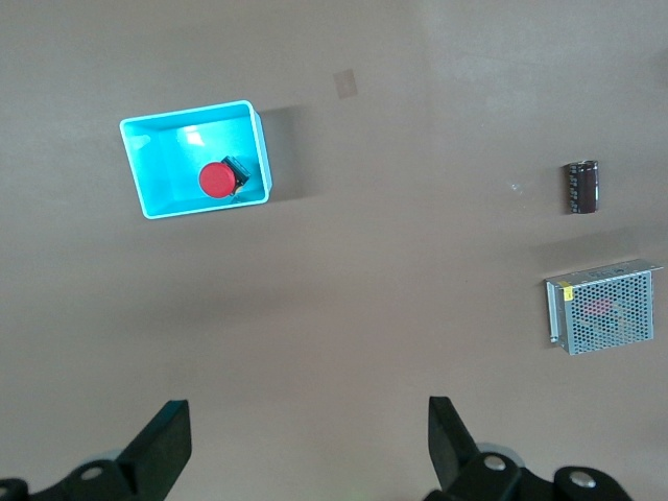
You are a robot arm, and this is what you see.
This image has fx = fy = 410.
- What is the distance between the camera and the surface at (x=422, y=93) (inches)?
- The surface at (x=422, y=93) sits about 18.8 inches away.
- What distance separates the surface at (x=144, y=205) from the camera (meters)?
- Close to 0.448 meters.
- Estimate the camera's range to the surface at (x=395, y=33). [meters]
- Somewhere near 0.461 meters.
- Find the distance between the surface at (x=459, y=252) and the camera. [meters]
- 0.530 meters.
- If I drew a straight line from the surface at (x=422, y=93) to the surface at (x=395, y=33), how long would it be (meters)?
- Roughly 0.073 meters in a straight line.
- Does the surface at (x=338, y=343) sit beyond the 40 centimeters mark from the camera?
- yes
